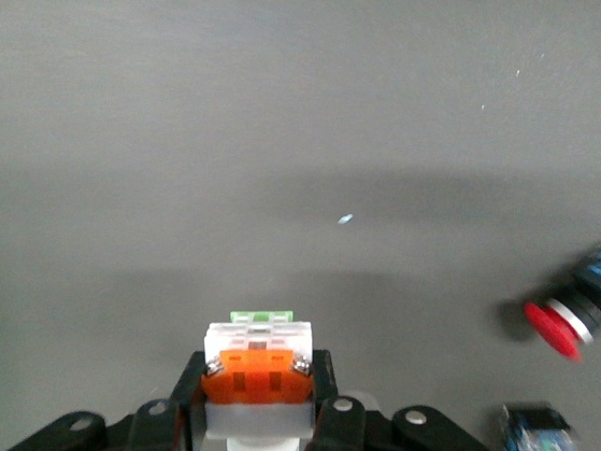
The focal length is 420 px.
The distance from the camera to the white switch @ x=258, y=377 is 0.137 m.
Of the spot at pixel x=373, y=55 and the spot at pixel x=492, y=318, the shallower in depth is the spot at pixel x=373, y=55.
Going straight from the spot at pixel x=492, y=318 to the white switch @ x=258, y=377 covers 0.200 m.
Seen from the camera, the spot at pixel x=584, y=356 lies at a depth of 0.288 m.
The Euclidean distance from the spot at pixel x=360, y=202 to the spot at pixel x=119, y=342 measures 0.187 m.
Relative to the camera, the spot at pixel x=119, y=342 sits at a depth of 0.279 m.
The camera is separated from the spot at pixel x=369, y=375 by 0.289 m.
